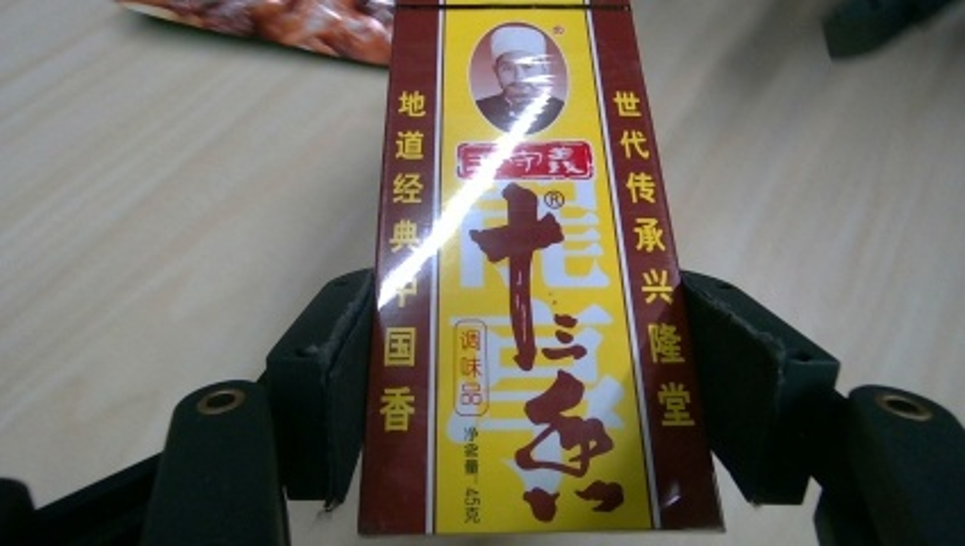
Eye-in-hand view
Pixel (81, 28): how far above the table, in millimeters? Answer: approx. 0 mm
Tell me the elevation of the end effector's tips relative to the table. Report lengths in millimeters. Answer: approx. 48 mm
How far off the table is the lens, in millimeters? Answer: approx. 153 mm
